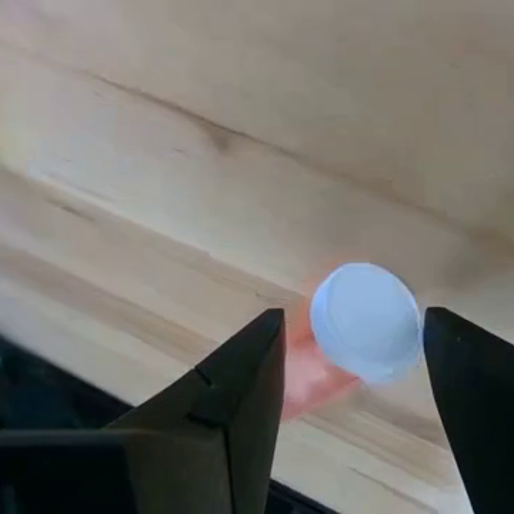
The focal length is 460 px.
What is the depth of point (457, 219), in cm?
9.7
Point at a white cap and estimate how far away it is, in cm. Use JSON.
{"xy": [367, 320], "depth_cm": 10.8}
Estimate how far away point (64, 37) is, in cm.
11.0
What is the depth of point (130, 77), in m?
0.109
